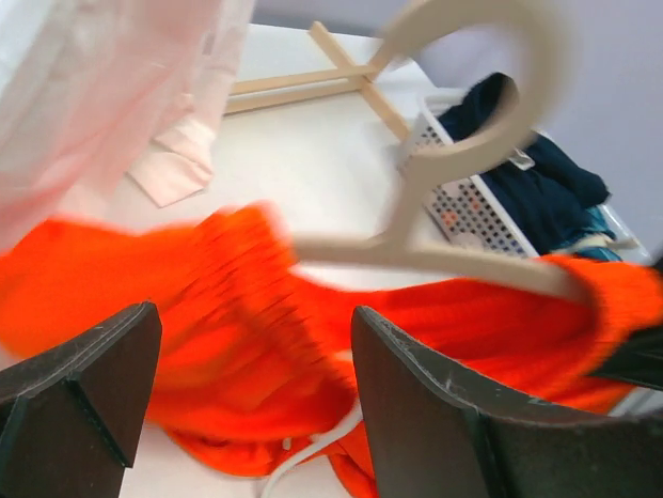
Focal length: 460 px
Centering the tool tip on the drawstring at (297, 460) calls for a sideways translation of 0.028 m to the right.
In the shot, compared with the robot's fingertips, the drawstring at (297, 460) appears lower.
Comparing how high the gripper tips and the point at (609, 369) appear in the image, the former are higher.
